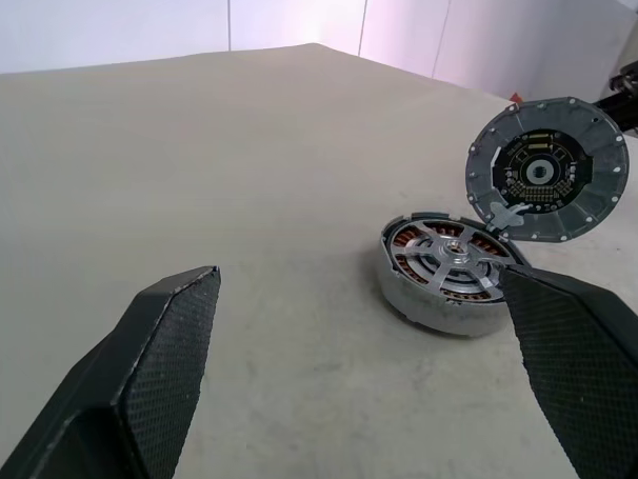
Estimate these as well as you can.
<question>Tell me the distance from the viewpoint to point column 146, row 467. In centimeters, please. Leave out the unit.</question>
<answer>6.2</answer>
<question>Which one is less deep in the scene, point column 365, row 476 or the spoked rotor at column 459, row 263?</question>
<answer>point column 365, row 476</answer>
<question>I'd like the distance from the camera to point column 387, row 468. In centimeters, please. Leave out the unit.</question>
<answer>17.6</answer>
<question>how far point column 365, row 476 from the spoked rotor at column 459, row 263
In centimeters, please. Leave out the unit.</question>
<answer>12.9</answer>
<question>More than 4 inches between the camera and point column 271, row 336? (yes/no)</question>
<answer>Yes.</answer>
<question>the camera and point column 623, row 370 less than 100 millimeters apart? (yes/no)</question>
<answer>Yes.</answer>
